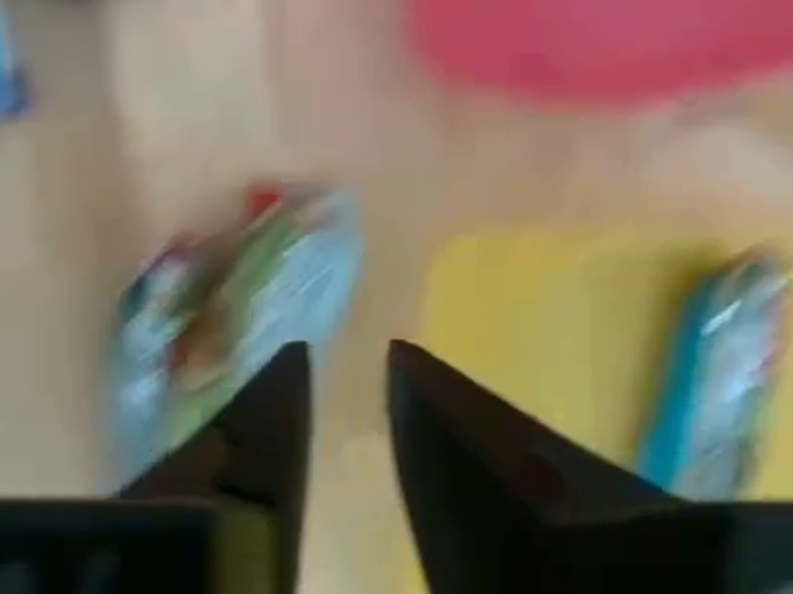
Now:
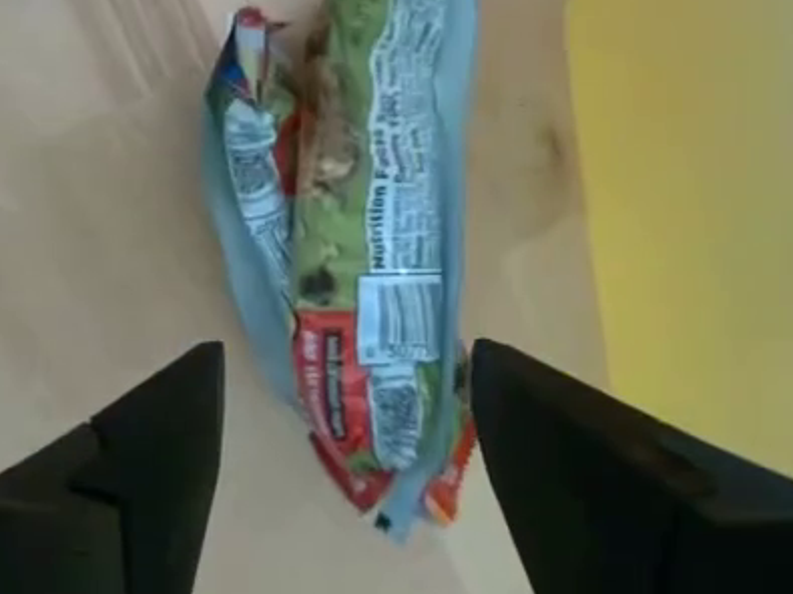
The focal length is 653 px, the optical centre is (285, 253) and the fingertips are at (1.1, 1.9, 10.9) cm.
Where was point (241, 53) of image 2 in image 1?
[163, 276]
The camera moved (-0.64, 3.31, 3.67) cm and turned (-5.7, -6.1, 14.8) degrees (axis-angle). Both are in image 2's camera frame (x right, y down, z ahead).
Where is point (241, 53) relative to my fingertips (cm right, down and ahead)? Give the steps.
Same point in image 1: (163, 276)
Lens distortion: small
Corrected for the turn = (163, 276) rotated by (5.7, 6.1, -14.8) degrees = (235, 233)
Disparity in y = 233 - 53 = 180 px
Pixels from centre = 233 - 253 = -20 px
Depth = (focal length × move down - pixels from centre × move ahead) / disparity = (653 × 3.31 - (-20) × 3.67) / 180 = (2161.43 - (-73.4)) / 180 = 2234.83 / 180 = 12.4 cm
Right of the camera = (x - centre x) × depth / focal length = (241 - 285) × 12.4 / 653 = -0.8 cm
Down from the camera = (y - centre y) × depth / focal length = (53 - 253) × 12.4 / 653 = -3.8 cm
Offset = (right, down, depth) - fingertips = (-0.8, -3.8, 12.4) - (1.1, 1.9, 10.9) = (-1.9, -5.7, 1.5) cm
Between the fingers? no
